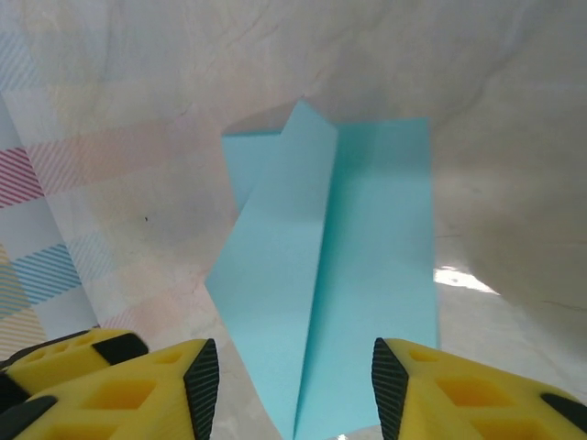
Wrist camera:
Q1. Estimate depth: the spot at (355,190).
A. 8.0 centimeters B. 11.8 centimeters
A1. B

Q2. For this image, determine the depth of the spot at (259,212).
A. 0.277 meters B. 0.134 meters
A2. B

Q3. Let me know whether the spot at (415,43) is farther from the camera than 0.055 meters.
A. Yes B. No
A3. A

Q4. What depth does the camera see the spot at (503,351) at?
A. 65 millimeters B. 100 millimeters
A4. B

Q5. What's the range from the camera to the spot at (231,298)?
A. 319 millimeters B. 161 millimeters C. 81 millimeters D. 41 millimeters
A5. B

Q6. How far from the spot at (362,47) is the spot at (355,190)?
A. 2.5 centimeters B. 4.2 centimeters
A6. B

